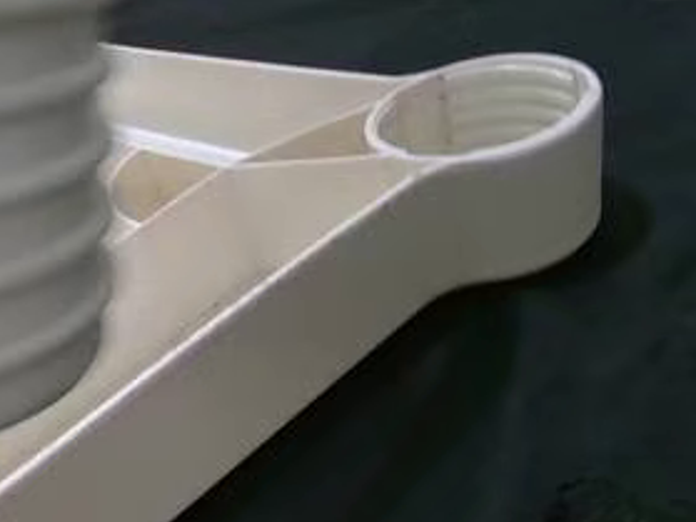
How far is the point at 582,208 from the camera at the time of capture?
0.852ft

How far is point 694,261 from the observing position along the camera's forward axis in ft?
0.841

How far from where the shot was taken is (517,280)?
0.261 metres

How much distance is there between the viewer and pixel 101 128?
0.083 metres

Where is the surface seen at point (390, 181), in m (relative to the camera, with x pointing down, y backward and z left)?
(-0.019, -0.257, -0.009)

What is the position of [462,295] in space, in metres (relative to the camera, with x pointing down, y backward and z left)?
(0.009, -0.260, -0.027)

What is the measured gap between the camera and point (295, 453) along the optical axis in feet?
0.726

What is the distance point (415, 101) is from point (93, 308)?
0.201 meters

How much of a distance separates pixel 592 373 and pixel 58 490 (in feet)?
0.384

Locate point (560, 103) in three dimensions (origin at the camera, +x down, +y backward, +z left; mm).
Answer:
(-40, -281, -53)

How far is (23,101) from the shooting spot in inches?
2.89

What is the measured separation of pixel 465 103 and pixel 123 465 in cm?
14.1

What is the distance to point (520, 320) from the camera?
0.810 feet

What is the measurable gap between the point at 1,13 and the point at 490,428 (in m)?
0.165

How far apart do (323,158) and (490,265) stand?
0.163 ft

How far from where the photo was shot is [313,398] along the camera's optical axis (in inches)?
9.27

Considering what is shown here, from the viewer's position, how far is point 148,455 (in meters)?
0.194
